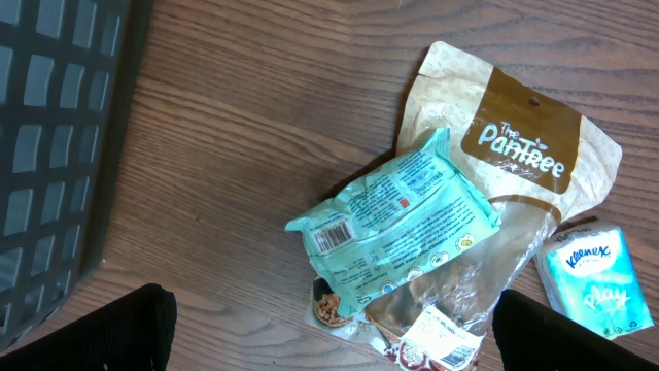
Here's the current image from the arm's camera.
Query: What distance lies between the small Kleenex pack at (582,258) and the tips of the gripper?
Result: 21.1 cm
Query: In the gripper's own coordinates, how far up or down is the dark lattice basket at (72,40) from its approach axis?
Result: Up: 6.4 cm
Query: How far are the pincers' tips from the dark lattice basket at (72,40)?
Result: 20.3 cm
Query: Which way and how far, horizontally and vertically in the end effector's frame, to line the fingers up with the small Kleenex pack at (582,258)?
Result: Right: 16.9 cm, then down: 6.8 cm
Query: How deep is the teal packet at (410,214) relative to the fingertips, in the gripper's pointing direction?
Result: 11.4 cm
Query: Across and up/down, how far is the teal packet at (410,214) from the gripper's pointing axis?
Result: Right: 5.1 cm, then down: 3.8 cm
